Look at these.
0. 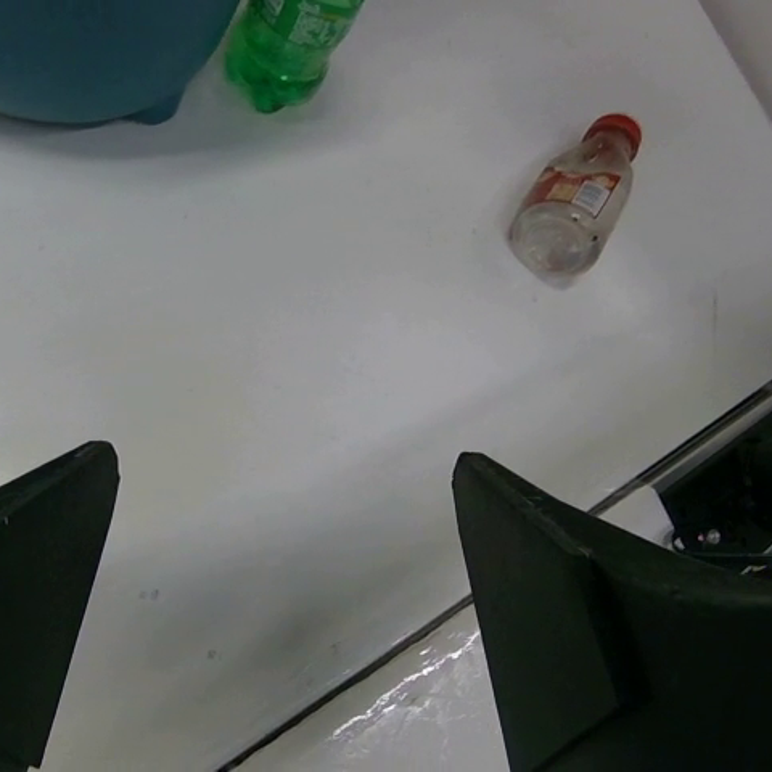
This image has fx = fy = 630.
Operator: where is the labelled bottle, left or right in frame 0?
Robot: right
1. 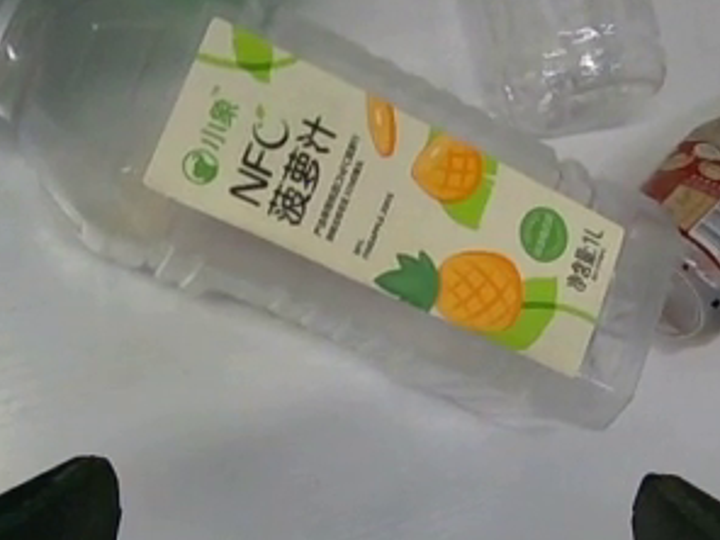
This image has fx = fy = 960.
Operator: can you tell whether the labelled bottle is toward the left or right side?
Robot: left
